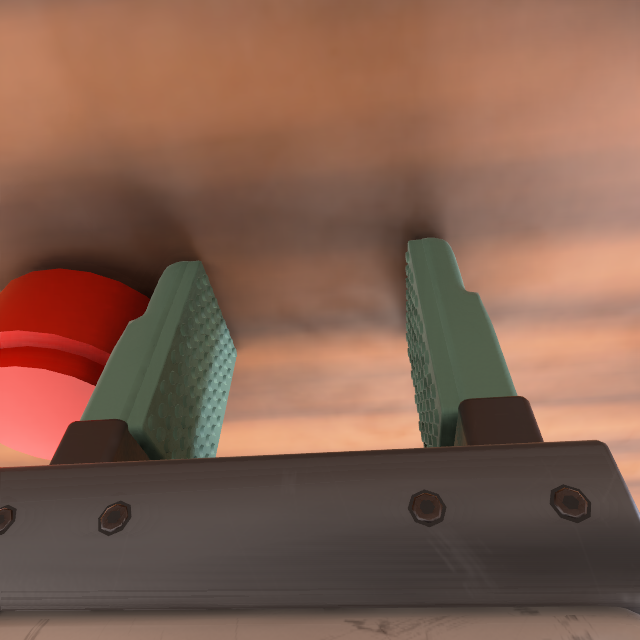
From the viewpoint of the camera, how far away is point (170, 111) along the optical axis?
95 mm

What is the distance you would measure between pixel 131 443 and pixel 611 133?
117 mm

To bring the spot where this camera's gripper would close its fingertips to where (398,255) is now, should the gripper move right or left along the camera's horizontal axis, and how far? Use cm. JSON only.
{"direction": "right", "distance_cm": 2.3}

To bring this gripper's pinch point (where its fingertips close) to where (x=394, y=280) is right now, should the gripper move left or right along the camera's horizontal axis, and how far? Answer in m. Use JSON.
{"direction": "right", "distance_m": 0.023}

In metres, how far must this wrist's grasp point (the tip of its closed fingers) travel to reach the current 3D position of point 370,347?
0.03

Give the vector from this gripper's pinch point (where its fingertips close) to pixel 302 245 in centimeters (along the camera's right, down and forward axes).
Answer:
(-0.2, -1.4, -1.3)

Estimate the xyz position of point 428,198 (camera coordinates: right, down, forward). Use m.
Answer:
(0.026, -0.029, 0.109)

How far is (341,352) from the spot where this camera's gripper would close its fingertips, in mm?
24

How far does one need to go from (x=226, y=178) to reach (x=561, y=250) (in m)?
0.09

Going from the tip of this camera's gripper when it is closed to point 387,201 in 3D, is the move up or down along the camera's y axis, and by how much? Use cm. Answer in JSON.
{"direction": "up", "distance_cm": 2.4}

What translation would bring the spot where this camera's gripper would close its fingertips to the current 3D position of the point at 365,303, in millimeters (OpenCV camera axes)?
(15, 0, 1)

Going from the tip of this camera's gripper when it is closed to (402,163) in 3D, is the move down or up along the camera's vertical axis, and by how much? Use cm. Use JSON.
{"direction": "up", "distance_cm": 3.0}

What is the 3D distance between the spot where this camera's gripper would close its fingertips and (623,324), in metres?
0.09

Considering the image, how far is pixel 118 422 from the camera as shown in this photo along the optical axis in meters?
0.08

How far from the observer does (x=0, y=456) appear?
0.19 m

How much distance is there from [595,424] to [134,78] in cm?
18.7

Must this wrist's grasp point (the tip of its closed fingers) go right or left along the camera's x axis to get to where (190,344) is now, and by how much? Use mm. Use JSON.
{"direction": "left", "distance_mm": 28}

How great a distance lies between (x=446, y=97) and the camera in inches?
3.67

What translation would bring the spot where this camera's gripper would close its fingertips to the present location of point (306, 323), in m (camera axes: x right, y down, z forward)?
(-0.002, 0.006, 0.007)

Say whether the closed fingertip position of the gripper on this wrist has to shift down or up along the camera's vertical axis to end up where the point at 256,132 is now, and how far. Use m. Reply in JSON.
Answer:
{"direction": "up", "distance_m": 0.035}
